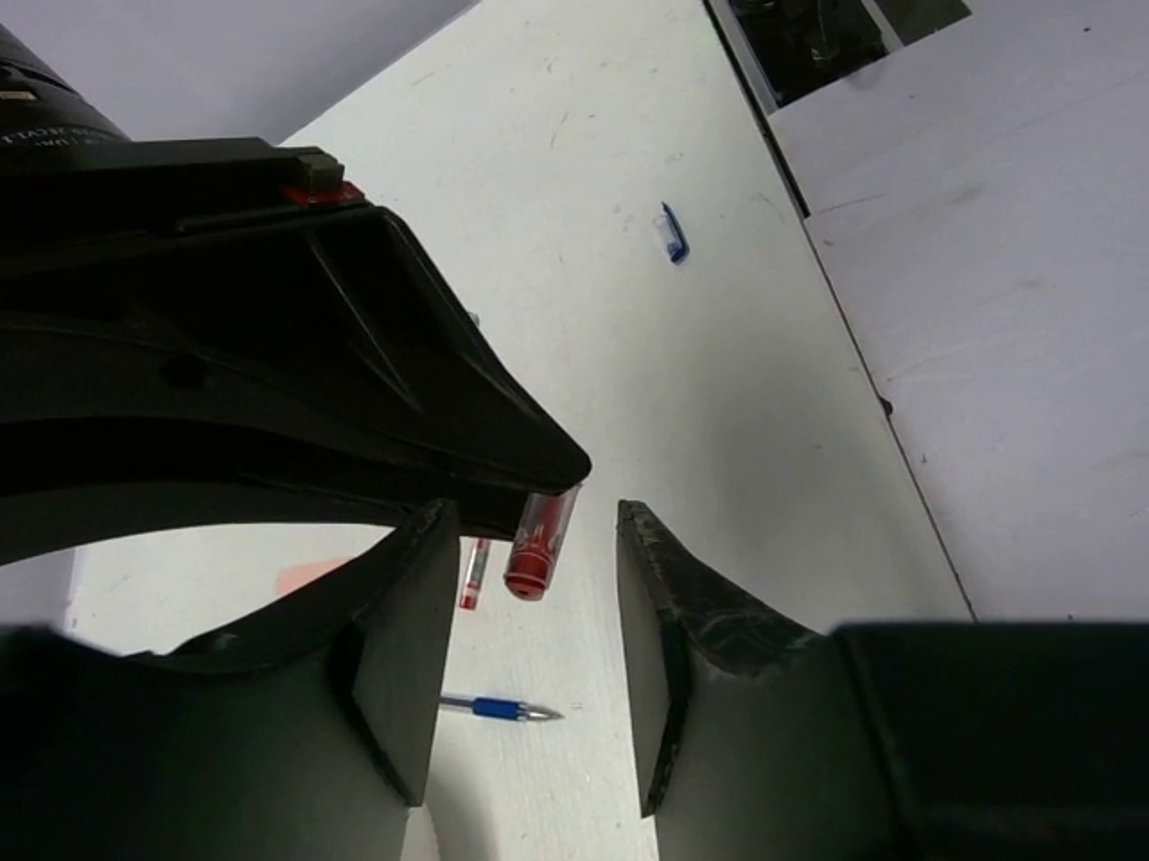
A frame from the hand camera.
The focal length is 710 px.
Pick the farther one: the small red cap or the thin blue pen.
thin blue pen
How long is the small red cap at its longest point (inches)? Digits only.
0.9
